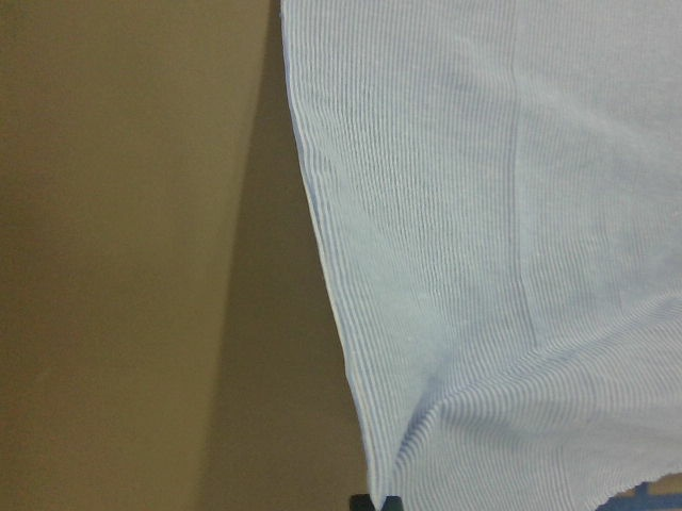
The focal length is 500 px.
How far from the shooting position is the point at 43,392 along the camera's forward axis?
234 millimetres

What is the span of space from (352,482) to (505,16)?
0.273 metres

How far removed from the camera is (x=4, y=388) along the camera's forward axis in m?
0.230

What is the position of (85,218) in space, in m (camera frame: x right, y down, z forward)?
(-0.122, -0.019, 0.236)

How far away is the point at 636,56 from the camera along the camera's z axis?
0.302 meters

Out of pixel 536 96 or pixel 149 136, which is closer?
pixel 149 136

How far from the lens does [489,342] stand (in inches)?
9.66

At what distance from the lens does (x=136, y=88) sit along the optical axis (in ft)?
0.791

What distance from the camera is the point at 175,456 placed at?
0.817 ft

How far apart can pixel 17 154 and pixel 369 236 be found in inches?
6.61

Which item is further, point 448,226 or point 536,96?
point 536,96

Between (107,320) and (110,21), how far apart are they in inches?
5.69

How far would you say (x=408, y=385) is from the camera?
213mm

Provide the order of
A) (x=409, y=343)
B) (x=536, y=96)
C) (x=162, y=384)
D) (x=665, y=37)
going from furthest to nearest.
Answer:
(x=665, y=37)
(x=536, y=96)
(x=162, y=384)
(x=409, y=343)

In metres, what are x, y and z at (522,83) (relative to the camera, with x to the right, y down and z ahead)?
(0.101, -0.098, 0.277)

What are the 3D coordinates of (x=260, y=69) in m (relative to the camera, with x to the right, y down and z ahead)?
(-0.041, -0.096, 0.253)

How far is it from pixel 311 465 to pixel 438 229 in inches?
5.61

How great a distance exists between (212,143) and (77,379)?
0.132 m

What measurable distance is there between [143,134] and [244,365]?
0.413ft

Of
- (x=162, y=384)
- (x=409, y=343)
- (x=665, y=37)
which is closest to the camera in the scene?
(x=409, y=343)

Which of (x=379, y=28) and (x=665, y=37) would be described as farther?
(x=665, y=37)

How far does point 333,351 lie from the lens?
0.264 m

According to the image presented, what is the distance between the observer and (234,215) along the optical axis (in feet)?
0.826
